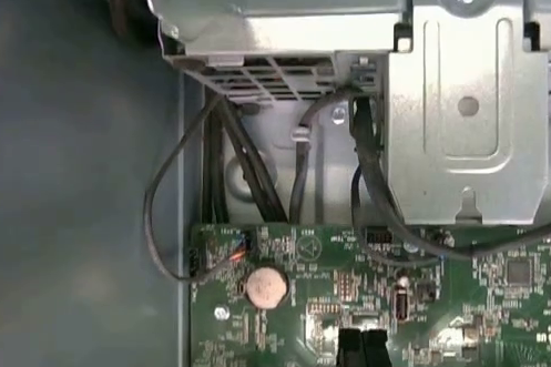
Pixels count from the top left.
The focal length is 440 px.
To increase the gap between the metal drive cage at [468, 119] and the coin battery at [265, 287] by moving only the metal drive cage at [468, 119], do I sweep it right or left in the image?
right
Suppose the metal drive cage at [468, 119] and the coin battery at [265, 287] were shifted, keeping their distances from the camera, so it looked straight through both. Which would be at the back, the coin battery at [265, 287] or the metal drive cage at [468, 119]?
the coin battery
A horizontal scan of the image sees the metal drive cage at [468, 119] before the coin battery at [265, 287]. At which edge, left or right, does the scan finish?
left
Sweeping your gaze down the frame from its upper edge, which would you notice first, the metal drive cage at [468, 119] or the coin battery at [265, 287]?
the metal drive cage
